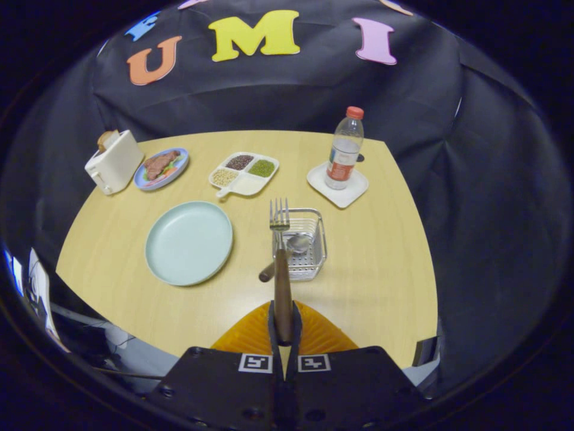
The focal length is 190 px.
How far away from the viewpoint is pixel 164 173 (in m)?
0.49

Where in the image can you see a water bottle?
(345,148)

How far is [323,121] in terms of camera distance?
2.190 feet

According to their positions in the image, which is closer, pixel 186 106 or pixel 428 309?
pixel 428 309

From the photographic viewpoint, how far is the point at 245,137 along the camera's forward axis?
2.054 ft

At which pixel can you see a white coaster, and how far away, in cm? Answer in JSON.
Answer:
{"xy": [342, 198], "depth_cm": 43.0}

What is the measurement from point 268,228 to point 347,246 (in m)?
0.16

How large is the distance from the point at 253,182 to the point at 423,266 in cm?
44.5

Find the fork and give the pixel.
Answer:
(280, 251)

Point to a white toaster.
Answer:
(113, 161)

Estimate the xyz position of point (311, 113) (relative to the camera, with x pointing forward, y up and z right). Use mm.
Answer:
(641, 452, 92)

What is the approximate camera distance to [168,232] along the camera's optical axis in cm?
37.3

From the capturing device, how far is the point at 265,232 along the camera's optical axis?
1.253 ft

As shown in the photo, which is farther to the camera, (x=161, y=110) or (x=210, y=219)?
(x=161, y=110)

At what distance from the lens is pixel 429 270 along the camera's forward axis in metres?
0.30

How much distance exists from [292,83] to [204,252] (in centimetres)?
68.5

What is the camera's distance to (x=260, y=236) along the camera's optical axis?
37.7 centimetres

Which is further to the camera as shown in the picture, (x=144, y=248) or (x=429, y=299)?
(x=144, y=248)

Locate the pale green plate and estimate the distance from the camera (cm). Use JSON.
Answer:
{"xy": [189, 242], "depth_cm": 36.2}

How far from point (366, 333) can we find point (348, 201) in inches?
12.55

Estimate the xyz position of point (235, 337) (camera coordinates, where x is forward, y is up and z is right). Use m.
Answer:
(0.081, -0.076, -0.028)

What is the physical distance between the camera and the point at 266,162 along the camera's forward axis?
0.51 metres

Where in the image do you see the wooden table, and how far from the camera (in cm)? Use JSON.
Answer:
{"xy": [379, 269], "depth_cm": 31.8}
